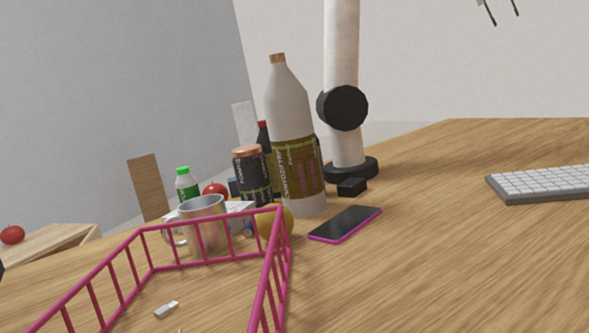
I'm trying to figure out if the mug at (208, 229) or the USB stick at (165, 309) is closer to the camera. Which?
The USB stick.

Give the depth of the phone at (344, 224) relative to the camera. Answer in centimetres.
About 64.0 cm.

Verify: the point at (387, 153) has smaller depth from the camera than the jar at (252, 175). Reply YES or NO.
NO.

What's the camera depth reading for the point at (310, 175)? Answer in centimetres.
About 71.0 cm.

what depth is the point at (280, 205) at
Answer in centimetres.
About 57.2 cm.

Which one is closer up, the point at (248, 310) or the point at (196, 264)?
The point at (248, 310).

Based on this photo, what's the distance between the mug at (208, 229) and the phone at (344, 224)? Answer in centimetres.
About 23.0 cm.

